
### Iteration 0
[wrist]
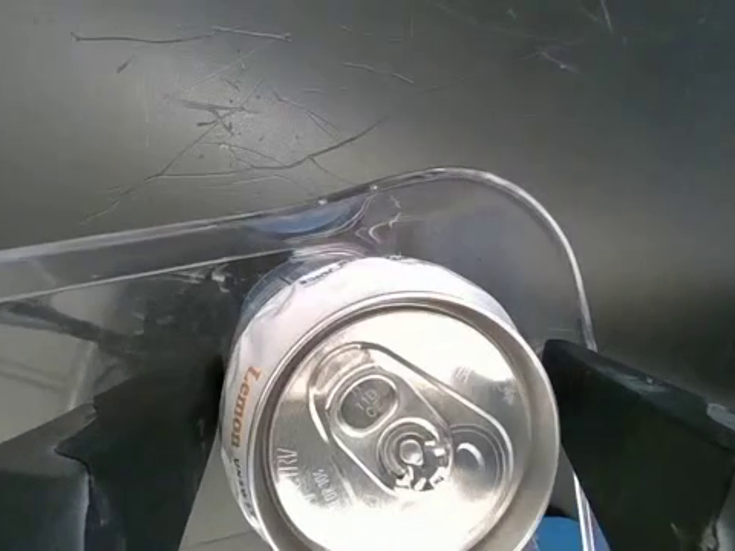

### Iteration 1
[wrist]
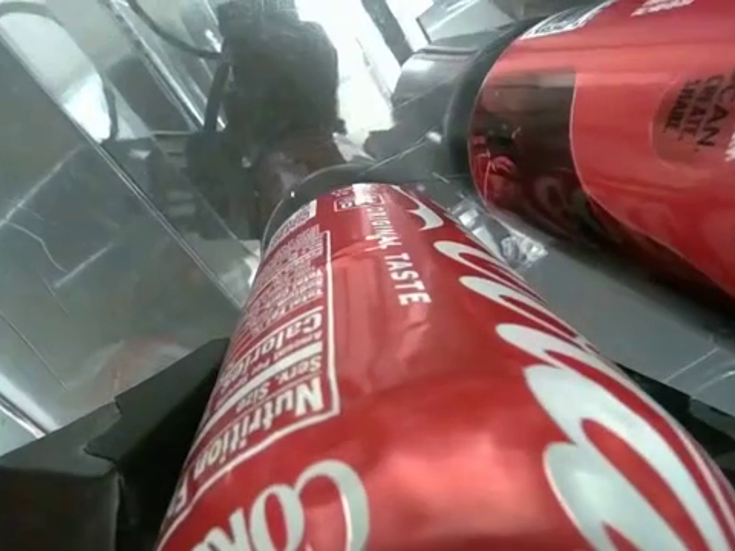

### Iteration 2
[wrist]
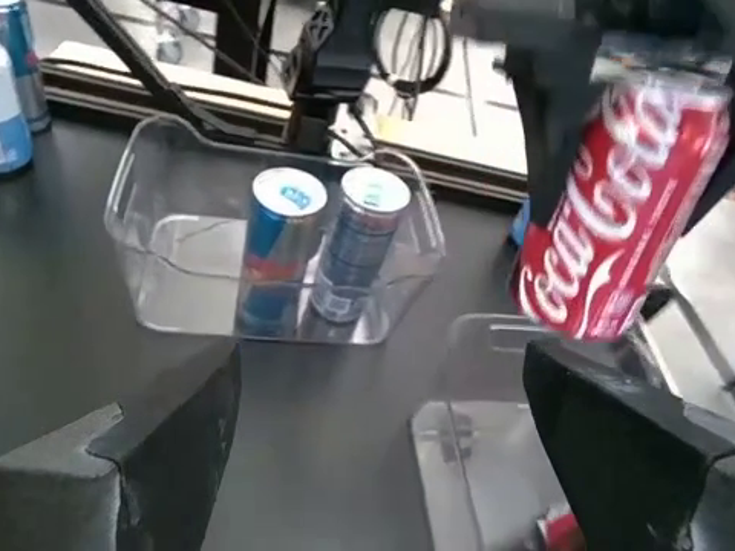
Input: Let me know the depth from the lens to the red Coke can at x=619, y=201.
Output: 21.8 centimetres
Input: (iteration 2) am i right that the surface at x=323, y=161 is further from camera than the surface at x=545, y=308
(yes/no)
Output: yes
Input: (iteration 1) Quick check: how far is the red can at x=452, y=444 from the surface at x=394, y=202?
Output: 7.3 centimetres
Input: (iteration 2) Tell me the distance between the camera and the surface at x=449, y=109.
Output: 276.1 centimetres
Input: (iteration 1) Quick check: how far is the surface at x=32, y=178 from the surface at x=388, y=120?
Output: 9.8 centimetres
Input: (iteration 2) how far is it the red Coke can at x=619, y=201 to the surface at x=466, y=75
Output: 323.8 centimetres
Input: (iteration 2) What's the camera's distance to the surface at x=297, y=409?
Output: 38.7 centimetres
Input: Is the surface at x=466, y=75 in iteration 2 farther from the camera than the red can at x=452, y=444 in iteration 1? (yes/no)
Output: yes
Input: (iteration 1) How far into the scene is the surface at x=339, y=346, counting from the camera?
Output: 6.5 centimetres
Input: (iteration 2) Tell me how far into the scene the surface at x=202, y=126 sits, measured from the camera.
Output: 57.3 centimetres
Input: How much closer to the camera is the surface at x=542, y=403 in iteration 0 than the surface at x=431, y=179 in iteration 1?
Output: 4.7 centimetres
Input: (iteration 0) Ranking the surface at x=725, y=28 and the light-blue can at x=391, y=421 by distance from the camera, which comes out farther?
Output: the surface at x=725, y=28
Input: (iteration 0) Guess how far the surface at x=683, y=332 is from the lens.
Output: 23.7 centimetres
